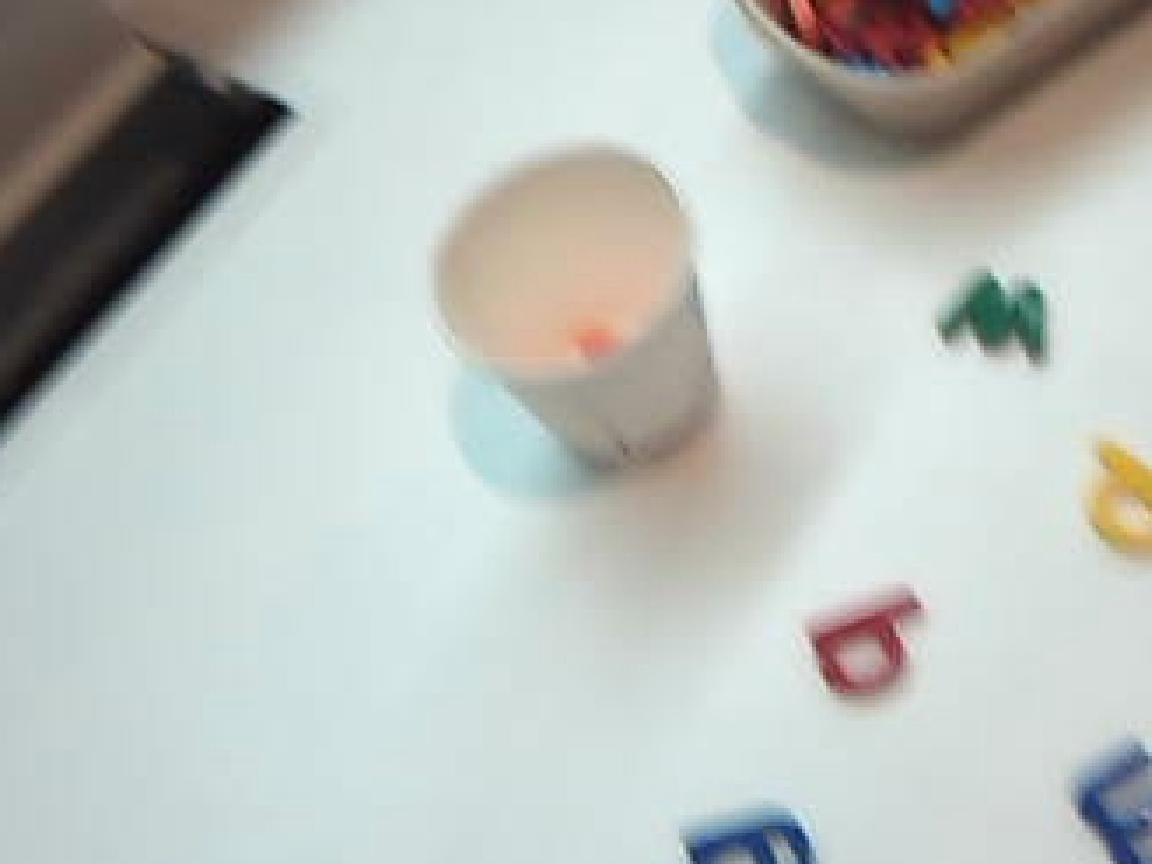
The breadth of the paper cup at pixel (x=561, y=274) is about 67 mm.
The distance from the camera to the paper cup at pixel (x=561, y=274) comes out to 456 mm.
